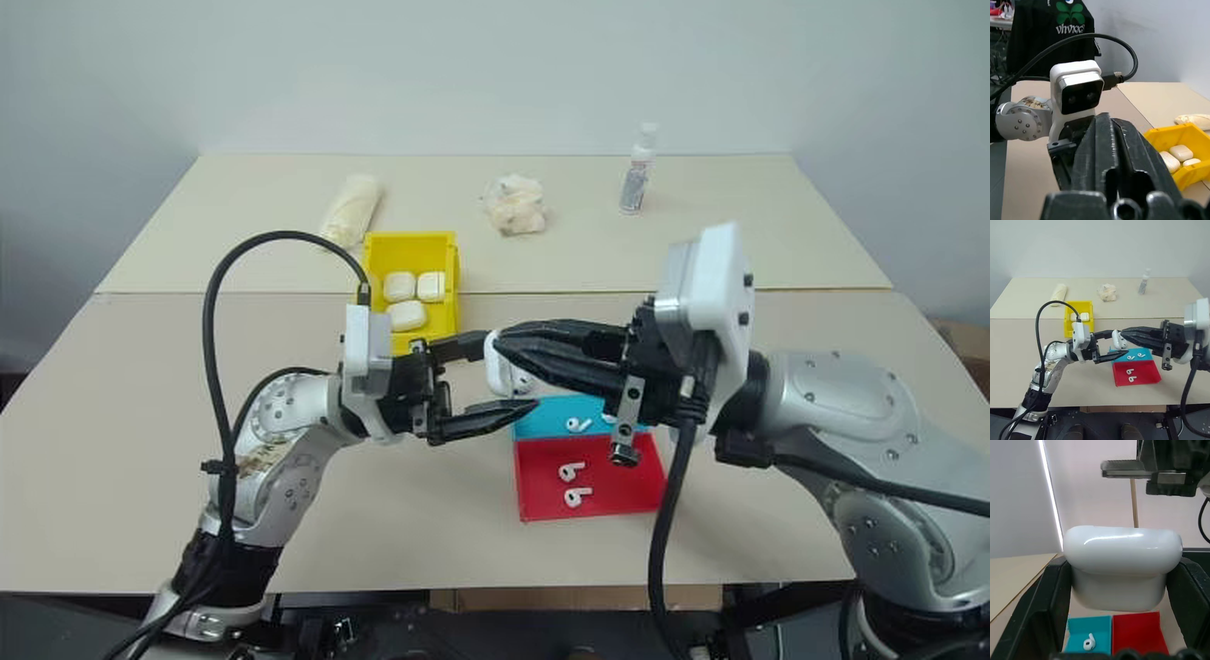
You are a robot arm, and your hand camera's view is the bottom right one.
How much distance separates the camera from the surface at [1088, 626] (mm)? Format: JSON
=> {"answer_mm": 285}
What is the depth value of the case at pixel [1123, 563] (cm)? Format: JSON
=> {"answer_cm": 7.4}
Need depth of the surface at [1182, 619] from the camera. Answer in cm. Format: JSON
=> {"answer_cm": 7.4}
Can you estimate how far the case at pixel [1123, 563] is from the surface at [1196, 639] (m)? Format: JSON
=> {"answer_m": 0.039}
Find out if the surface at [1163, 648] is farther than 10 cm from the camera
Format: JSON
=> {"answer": true}
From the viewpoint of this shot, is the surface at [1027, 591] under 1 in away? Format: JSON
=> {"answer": false}
